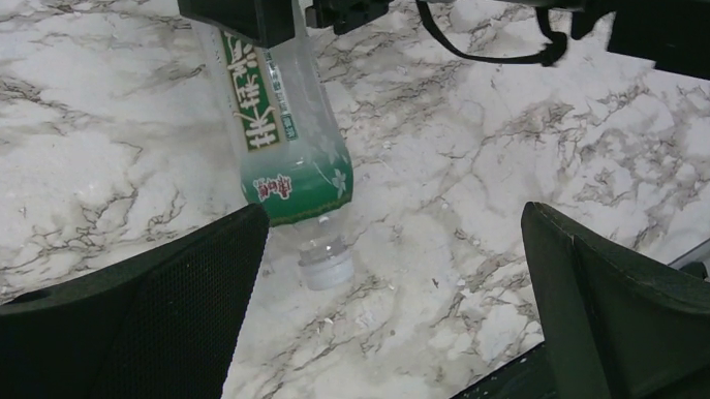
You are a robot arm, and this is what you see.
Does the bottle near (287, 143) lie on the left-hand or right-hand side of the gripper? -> left
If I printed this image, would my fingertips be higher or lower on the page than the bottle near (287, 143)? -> lower
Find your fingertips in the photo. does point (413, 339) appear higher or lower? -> lower
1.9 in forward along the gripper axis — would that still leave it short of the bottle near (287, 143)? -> yes
